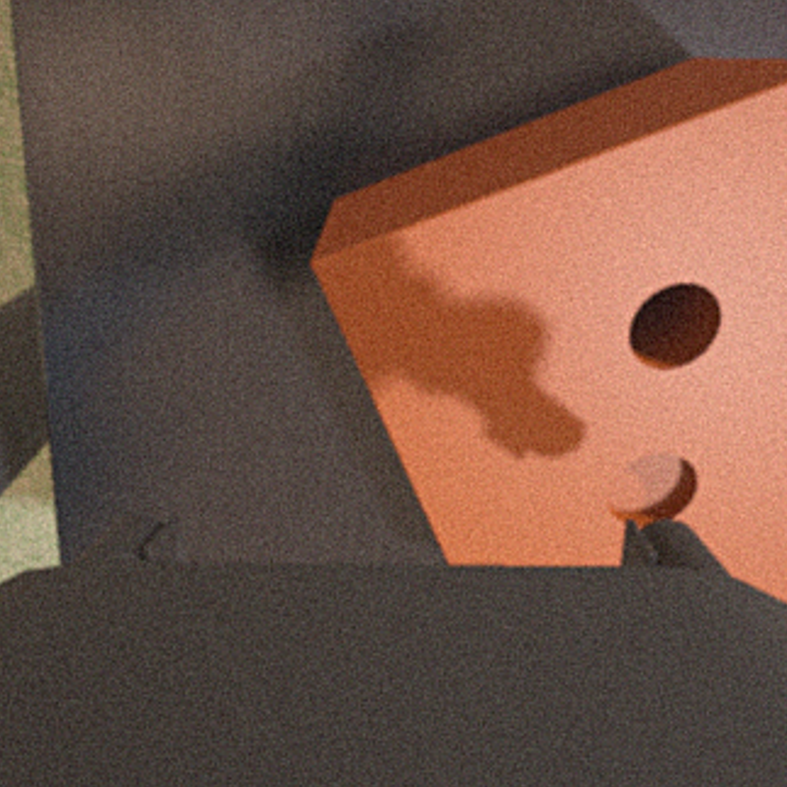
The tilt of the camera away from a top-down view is 28 degrees.
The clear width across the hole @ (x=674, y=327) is 0.8 inches.
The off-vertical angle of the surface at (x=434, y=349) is 90 degrees.
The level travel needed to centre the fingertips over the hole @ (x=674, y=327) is 2.8 inches.
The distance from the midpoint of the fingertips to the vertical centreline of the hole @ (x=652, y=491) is 2.5 inches.
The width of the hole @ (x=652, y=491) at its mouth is 0.9 inches.
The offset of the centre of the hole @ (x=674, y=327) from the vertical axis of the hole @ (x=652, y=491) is 1.8 inches.
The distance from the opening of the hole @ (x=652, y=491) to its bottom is 0.2 inches.
